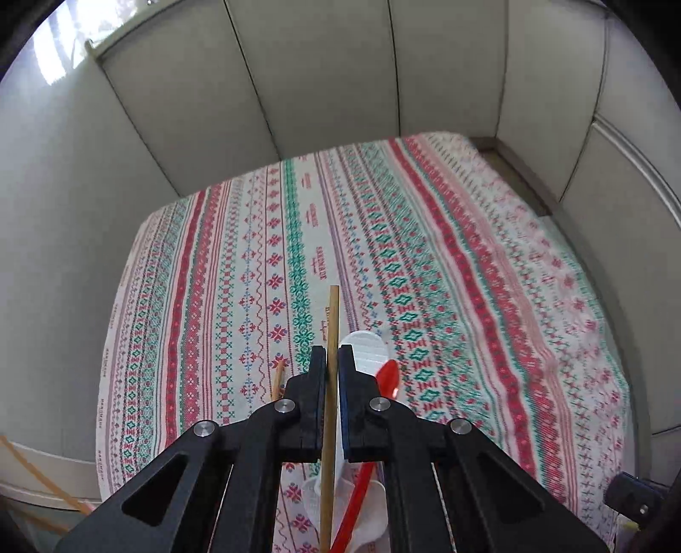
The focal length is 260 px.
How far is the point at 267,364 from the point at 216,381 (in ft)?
0.183

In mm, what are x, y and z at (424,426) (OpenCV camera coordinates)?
(29, 44, 71)

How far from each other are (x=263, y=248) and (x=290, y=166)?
159 mm

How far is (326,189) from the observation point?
12.74 inches

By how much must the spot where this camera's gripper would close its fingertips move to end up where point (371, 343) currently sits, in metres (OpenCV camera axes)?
(0.033, 0.012, 0.083)

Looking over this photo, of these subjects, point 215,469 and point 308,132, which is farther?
point 308,132

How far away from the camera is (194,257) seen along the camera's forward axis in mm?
306

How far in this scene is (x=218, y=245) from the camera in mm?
308

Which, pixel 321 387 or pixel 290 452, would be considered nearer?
pixel 290 452

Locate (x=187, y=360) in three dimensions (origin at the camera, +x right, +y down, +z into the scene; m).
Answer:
(-0.150, 0.076, 0.235)

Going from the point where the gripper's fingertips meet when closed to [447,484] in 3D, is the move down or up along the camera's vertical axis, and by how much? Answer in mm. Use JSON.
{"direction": "down", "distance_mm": 23}

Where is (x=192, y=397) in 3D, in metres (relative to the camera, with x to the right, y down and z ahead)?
(-0.138, 0.109, 0.215)

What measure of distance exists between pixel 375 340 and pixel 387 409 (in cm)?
13.7

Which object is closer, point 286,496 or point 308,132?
point 286,496

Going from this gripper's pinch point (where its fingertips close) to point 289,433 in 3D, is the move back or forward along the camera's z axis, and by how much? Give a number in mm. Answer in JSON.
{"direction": "back", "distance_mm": 58}

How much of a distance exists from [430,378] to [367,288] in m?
0.100

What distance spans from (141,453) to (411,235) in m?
0.377

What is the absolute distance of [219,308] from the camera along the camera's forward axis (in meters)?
0.258

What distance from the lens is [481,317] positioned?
20.7 centimetres

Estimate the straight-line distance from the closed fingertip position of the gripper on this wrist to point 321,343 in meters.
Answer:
0.095

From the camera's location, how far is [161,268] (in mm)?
309

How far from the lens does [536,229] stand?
0.790 feet

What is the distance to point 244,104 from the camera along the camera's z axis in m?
0.586

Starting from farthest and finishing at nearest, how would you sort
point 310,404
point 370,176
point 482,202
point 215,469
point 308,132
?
point 308,132
point 370,176
point 482,202
point 310,404
point 215,469

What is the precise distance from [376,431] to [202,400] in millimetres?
206

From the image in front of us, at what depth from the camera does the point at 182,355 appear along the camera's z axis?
239mm

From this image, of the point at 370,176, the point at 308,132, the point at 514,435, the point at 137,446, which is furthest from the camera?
the point at 308,132
